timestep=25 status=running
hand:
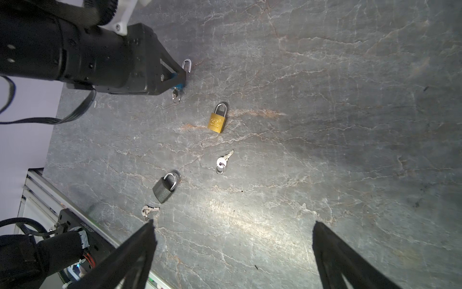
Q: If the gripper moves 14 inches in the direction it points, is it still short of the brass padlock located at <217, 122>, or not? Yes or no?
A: No
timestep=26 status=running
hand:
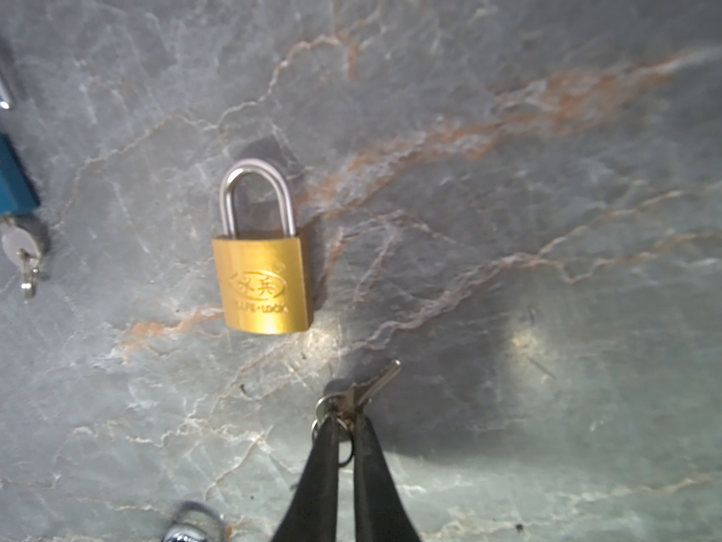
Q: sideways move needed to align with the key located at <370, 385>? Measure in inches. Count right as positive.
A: 0.3
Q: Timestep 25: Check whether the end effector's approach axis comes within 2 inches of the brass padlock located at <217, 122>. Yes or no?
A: Yes
